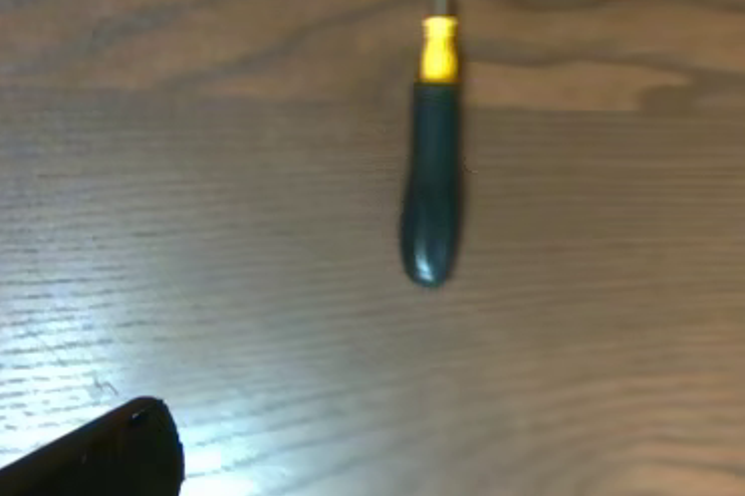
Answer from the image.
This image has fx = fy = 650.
How far ahead of your fingertips is the screwdriver, counting only the way the gripper faces? Roughly is fine. -> 0.15 meters
Is the screwdriver on the gripper's line, within 0.04 meters? Answer yes or no. -> Yes
